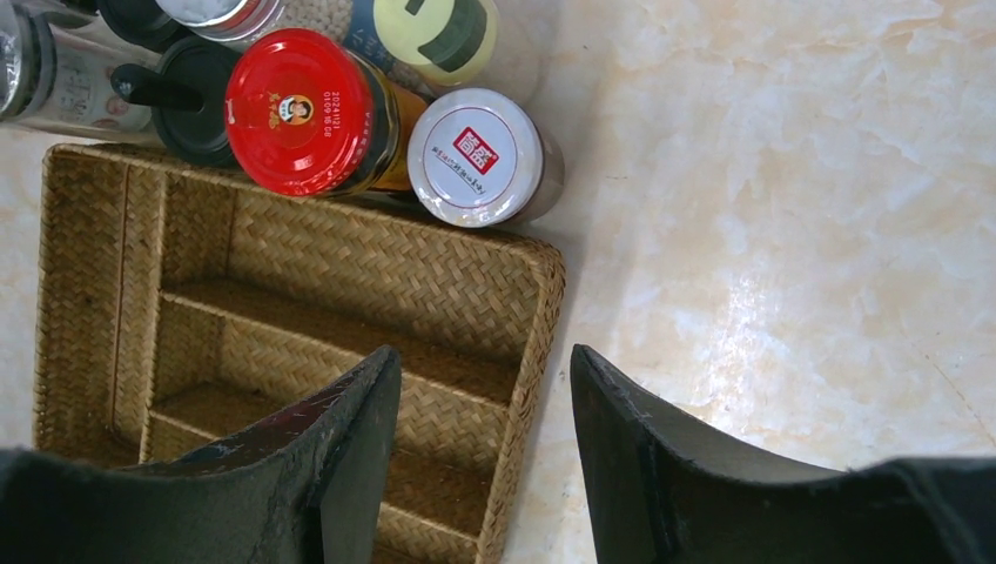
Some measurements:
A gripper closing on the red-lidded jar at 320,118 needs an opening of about 8 centimeters.
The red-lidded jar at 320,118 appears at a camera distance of 20 centimeters.
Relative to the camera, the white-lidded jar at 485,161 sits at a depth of 23 centimeters.
